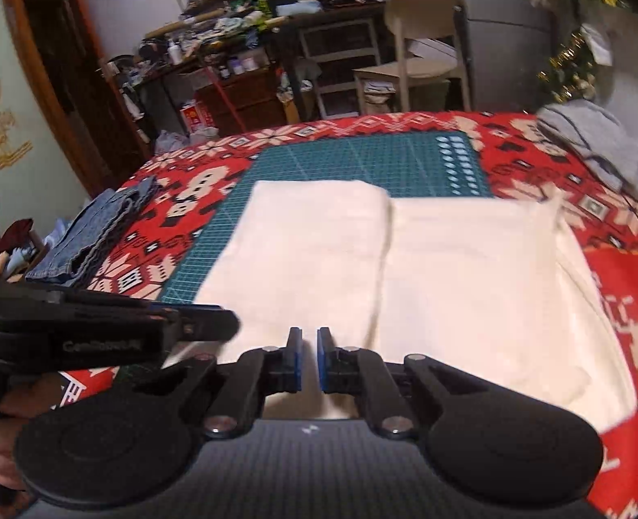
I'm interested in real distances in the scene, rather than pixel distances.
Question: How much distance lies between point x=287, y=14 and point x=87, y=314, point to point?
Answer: Just about 1623 millimetres.

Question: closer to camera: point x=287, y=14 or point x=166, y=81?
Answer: Should be point x=287, y=14.

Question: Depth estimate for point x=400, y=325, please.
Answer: 169 millimetres from the camera.

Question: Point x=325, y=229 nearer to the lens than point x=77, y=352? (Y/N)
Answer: N

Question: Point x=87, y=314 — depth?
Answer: Roughly 87 millimetres.

